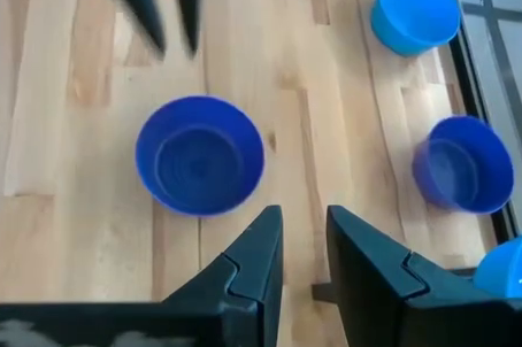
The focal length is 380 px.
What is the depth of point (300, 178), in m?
0.42
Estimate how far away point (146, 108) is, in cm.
39.7
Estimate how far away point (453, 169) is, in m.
0.47
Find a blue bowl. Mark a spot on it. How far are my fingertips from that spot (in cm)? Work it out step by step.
Where the fingertips would meet: at (312, 226), depth ≈ 10.9 cm
Blue bowl: at (199, 143), depth ≈ 39.8 cm
Ahead = object depth − fingertip depth = 39.8 − 10.9 = 28.9 cm
Right of the fingertips ≈ -9.2 cm
Down from the fingertips ≈ -3.9 cm
Distance = √(ahead² + right² + down²) = √(28.9² + (-9.2)² + (-3.9)²) = 30.6 cm
